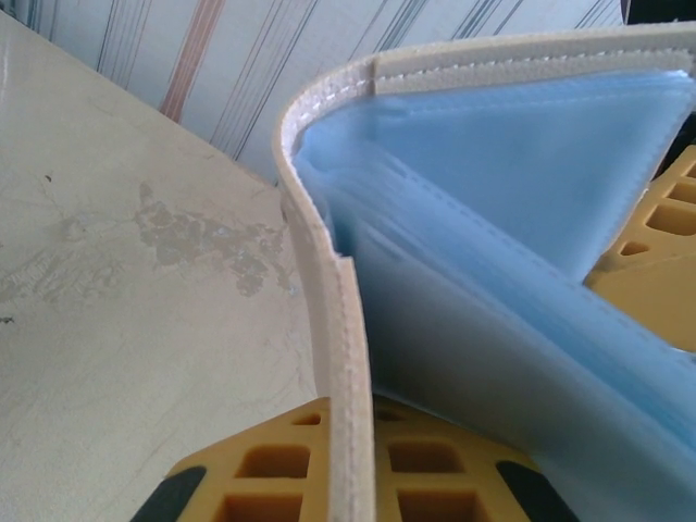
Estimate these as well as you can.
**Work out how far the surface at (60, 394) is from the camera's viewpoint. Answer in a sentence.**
I'd say 28.1 centimetres.

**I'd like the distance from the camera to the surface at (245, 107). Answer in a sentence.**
Its depth is about 62.7 centimetres.

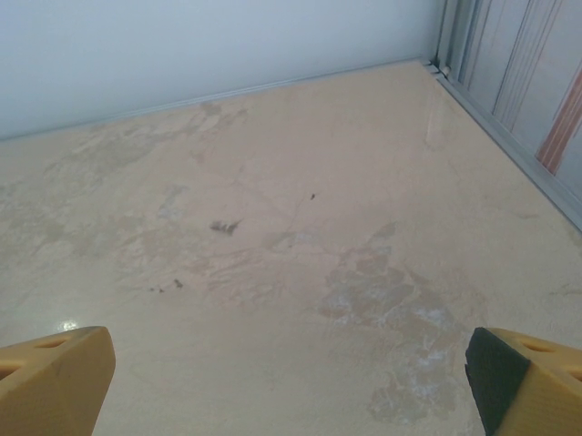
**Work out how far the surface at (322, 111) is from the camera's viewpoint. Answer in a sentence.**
I'd say 49.8 centimetres.

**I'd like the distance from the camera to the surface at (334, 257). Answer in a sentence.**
Its depth is about 33.3 centimetres.

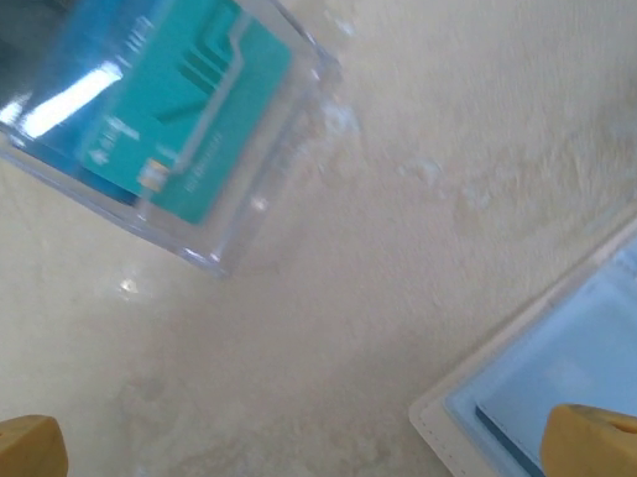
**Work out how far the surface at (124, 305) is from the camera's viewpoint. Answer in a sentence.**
I'd say 21.8 centimetres.

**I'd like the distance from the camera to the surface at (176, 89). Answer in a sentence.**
Its depth is about 18.7 centimetres.

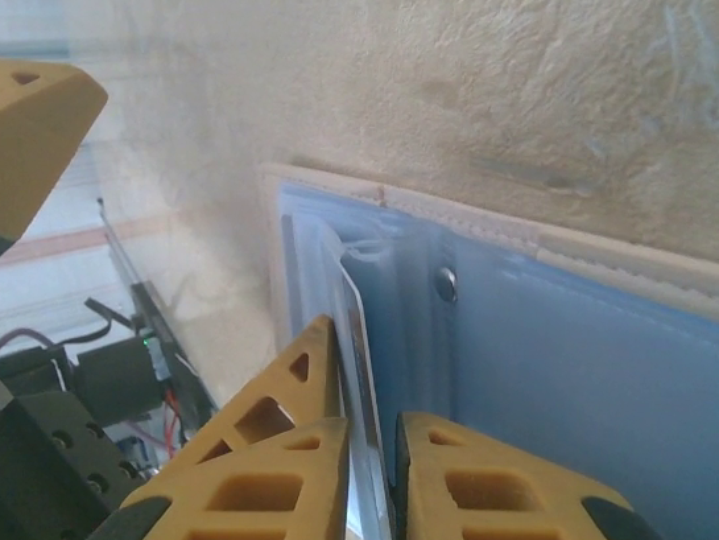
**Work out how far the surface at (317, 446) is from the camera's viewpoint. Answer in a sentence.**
I'd say 8.1 centimetres.

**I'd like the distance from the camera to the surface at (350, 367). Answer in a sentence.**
Its depth is about 12.0 centimetres.

